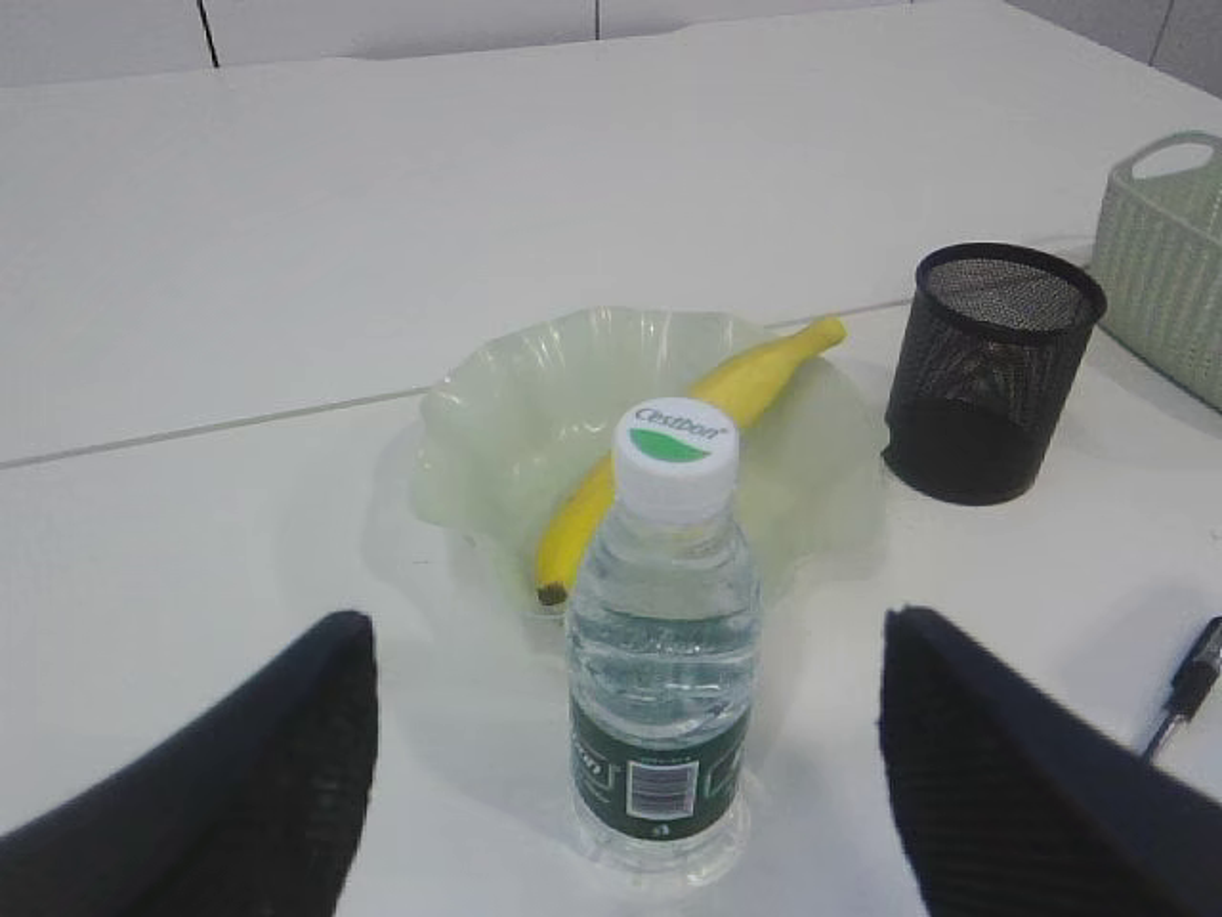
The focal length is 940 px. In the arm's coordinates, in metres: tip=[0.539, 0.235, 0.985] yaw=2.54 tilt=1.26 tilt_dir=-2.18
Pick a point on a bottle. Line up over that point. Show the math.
Bottle: pixel (663, 602)
Spot straight below the gripper: below the picture
Error right in the picture ≈ 0.014 m
Error up in the picture ≈ 0.092 m
Picture right, in the arm's axes = (cos(yaw), sin(yaw)) = (cos(2.54), sin(2.54)) = (-0.824, 0.566)
Picture up, in the arm's axes = (-sin(yaw), cos(yaw)) = (-0.566, -0.824)
Move = error right * picture right + error up * picture up = 0.014 * (-0.824, 0.566) + 0.092 * (-0.566, -0.824) = (-0.064, -0.068) m
Goal = tip + move = (0.539, 0.235) + (-0.064, -0.068) = (0.475, 0.167) m
Distance to move = sqrt((-0.064)^2 + (-0.068)^2) = 0.093 m
Lined up before the move (within 0.02 m)? 0.093 >= 0.02, so no
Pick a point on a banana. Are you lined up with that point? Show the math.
Banana: pixel (753, 377)
Spot straight below the gripper: below the picture
Error right in the picture ≈ 0.069 m
Error up in the picture ≈ 0.296 m
Picture right, in the arm's axes = (cos(yaw), sin(yaw)) = (cos(2.54), sin(2.54)) = (-0.824, 0.566)
Picture up, in the arm's axes = (-sin(yaw), cos(yaw)) = (-0.566, -0.824)
Move = error right * picture right + error up * picture up = 0.069 * (-0.824, 0.566) + 0.296 * (-0.566, -0.824) = (-0.224, -0.205) m
Goal = tip + move = (0.539, 0.235) + (-0.224, -0.205) = (0.315, 0.030) m
Distance to move = sqrt((-0.224)^2 + (-0.205)^2) = 0.304 m
Lined up (within 0.02 m)? 0.304 >= 0.02, so no
